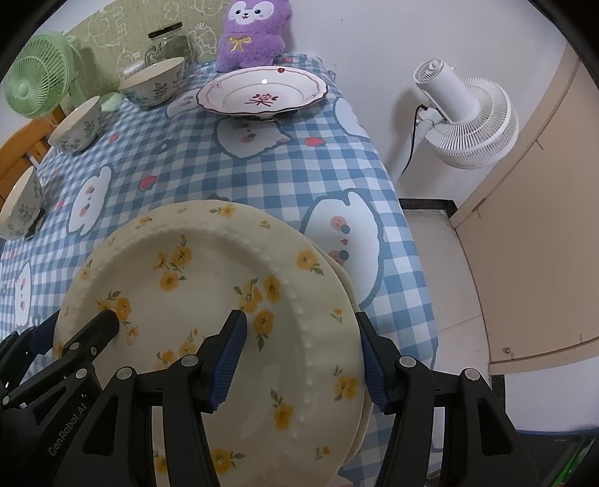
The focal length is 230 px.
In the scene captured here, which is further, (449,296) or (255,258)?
(449,296)

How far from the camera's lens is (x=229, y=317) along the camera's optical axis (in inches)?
4.23

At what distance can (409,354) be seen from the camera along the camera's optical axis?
15.0 cm

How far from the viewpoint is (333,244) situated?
0.607ft

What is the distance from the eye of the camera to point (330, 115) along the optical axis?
0.866 feet

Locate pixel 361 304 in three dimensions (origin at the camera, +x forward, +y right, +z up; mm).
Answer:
(167, 48, -35)

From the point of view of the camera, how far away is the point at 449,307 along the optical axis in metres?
0.915

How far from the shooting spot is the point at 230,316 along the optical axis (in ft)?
0.355

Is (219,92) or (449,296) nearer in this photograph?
(219,92)

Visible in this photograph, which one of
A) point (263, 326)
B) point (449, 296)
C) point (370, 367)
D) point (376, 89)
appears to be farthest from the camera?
point (449, 296)

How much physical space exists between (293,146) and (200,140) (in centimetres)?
11.6

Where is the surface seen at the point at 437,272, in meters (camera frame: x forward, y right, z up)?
(0.986, 0.687, -0.073)

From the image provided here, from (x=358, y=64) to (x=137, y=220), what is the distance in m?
0.610

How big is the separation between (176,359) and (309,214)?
152 mm

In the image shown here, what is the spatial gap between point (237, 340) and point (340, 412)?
57 mm

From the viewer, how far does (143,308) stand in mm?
130

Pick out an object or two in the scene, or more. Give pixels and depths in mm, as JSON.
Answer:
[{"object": "white fan", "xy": [468, 112], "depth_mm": 337}, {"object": "pink flower", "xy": [262, 92], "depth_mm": 281}]

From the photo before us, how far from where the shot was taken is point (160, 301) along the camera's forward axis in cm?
13.3
